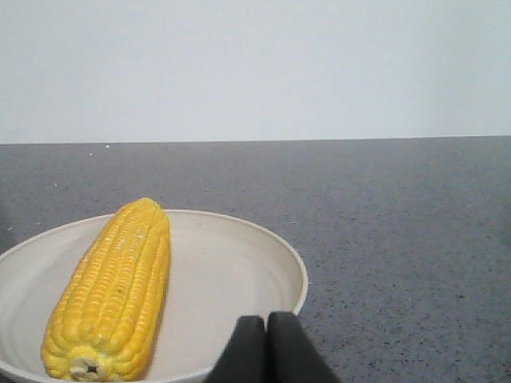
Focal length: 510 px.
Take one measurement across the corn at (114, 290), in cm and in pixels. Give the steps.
Real size ≈ 5.0 cm
Opposite edges: (70, 281), (162, 301)
Size in pixels = √((162 - 70)² + (301 - 281)²) = 94 px
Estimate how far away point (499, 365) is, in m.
0.284
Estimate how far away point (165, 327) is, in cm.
29.9
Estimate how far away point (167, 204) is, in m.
0.489
